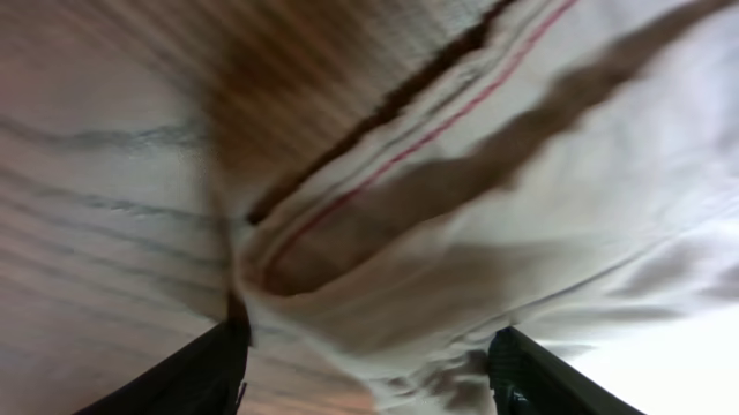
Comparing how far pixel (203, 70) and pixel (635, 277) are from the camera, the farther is pixel (635, 277).
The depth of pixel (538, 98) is 7.0cm.
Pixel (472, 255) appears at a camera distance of 8.1cm.
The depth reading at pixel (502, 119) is 7.2cm.
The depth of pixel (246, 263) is 8.5cm.
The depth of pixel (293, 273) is 8.6cm.
